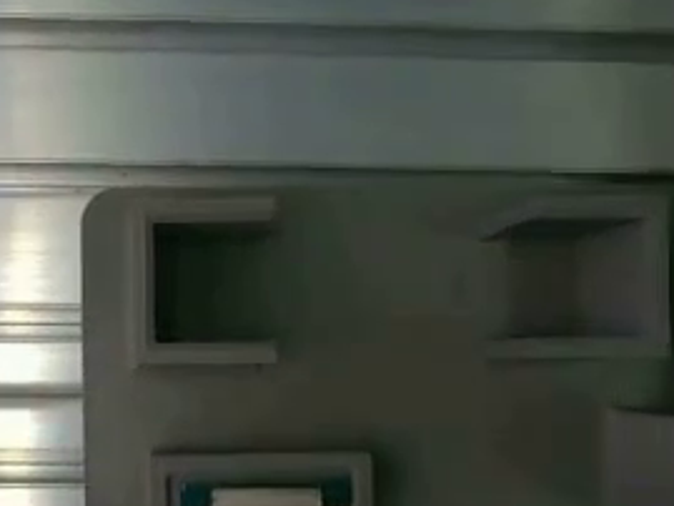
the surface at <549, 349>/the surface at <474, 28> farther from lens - the surface at <474, 28>
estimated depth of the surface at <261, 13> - 0.281 meters
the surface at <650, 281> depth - 0.246 meters
